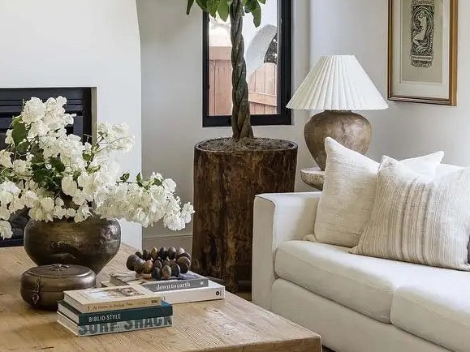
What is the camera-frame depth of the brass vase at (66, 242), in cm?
358.6
